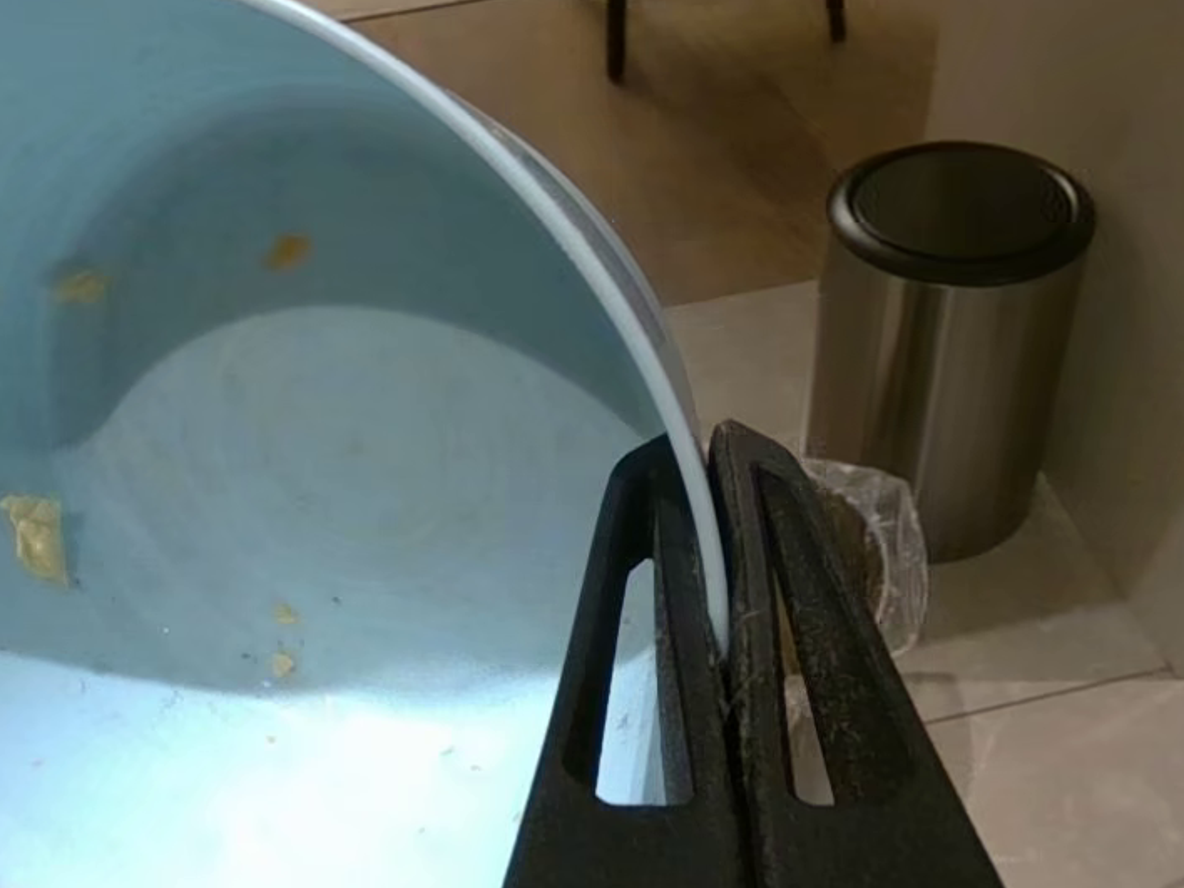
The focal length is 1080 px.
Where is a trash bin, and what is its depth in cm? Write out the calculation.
Pixel: (957, 216)
Endpoints: (819, 319), (1057, 374)
Size in pixels = √((1057 - 819)² + (374 - 319)²) = 244 px
Real size ≈ 19.7 cm
Distance = focal length × real size / size in pixels = 1080 × 19.7 / 244 = 87.2 cm
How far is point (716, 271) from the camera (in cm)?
138.6
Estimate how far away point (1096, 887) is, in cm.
79.2
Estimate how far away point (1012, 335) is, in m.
0.827
